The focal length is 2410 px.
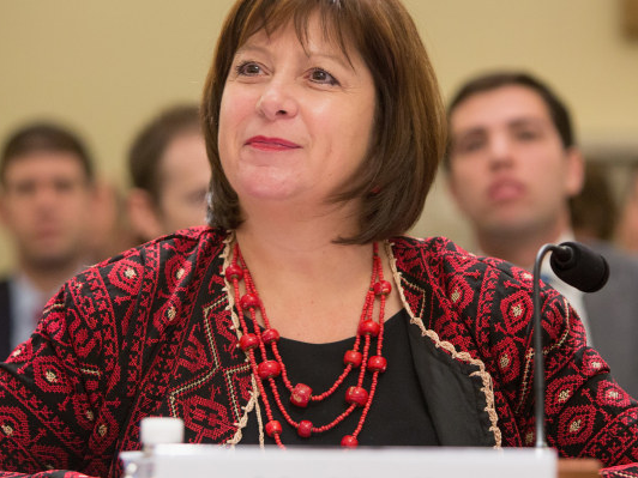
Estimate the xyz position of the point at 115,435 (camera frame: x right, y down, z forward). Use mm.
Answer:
(-325, 314, 3845)

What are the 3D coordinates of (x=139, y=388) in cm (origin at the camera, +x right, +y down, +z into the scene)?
(-28, 24, 382)

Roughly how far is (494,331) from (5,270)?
6.41m

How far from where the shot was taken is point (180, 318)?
391 cm

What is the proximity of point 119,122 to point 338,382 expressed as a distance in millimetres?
6150

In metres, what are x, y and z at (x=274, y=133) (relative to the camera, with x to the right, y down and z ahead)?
(-0.07, -0.16, 3.75)

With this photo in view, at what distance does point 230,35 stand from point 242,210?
0.33 meters

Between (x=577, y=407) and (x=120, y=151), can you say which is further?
(x=120, y=151)

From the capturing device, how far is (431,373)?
3789 millimetres

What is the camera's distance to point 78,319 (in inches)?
150

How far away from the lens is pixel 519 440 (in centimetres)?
387

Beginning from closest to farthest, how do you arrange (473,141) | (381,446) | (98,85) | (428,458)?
(428,458) → (381,446) → (473,141) → (98,85)

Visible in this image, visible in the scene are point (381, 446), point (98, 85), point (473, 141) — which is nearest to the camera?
point (381, 446)

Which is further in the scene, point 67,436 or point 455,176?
point 455,176

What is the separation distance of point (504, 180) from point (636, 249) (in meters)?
1.64

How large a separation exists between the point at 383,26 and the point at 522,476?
1.68 m

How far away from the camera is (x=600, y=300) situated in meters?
6.33

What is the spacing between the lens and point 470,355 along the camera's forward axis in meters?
3.86

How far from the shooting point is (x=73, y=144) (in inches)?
320

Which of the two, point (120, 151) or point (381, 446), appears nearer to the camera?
point (381, 446)

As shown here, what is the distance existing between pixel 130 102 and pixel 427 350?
19.9 ft

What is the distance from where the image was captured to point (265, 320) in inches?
154

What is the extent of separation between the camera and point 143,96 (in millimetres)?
9789
